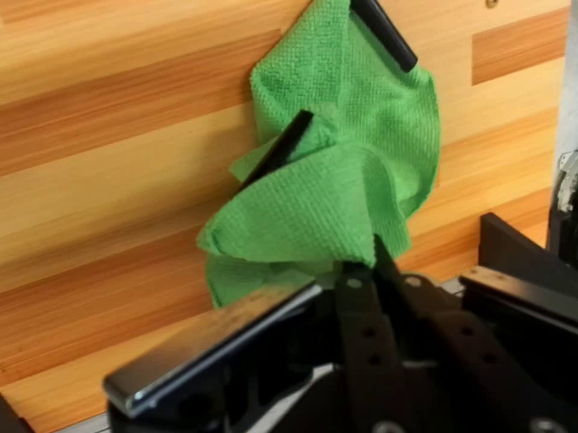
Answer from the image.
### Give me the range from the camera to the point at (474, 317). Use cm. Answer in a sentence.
The point at (474, 317) is at a depth of 10.2 cm.

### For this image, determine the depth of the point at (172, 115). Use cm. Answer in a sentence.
The point at (172, 115) is at a depth of 21.9 cm.

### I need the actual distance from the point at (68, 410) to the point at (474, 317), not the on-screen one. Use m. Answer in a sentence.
The segment joining the point at (68, 410) and the point at (474, 317) has a length of 0.273 m.

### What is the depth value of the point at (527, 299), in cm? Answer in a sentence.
Seen from the camera, the point at (527, 299) lies at a depth of 11.7 cm.

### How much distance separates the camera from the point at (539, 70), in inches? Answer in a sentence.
Looking through the camera, the point at (539, 70) is about 10.4 in away.

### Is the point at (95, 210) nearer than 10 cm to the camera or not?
Nope

